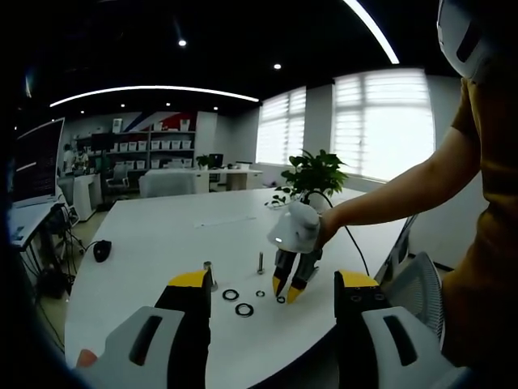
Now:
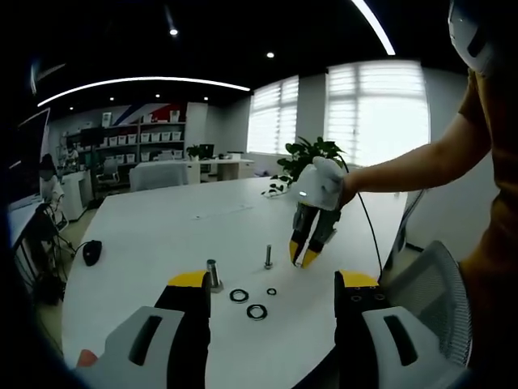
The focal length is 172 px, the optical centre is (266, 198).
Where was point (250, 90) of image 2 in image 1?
[259, 101]
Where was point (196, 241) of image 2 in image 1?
[198, 247]
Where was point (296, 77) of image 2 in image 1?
[304, 88]
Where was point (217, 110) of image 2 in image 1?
[226, 120]
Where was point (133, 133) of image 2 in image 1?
[143, 140]
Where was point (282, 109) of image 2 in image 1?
[290, 120]
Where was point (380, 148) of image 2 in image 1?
[386, 159]
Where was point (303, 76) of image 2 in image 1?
[310, 87]
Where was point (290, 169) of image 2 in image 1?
[293, 181]
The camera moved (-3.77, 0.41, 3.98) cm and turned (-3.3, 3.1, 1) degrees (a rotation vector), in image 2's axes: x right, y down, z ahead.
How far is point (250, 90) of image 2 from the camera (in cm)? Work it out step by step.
Same point in image 1: (259, 101)
Lens distortion: too large to triangulate
Estimated depth: about 411.9 cm
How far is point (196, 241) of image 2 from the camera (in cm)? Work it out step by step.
Same point in image 1: (198, 247)
Lens distortion: too large to triangulate
Estimated depth: about 44.9 cm
